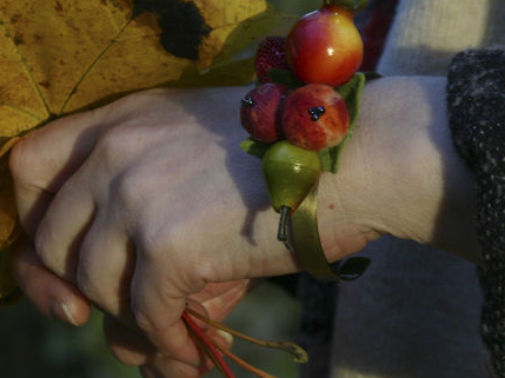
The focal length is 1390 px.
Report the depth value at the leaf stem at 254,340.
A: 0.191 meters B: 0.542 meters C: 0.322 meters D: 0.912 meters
B
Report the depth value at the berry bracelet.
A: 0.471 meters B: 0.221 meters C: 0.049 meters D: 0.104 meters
A
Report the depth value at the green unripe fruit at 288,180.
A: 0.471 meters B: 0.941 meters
A
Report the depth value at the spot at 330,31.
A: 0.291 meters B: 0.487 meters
B
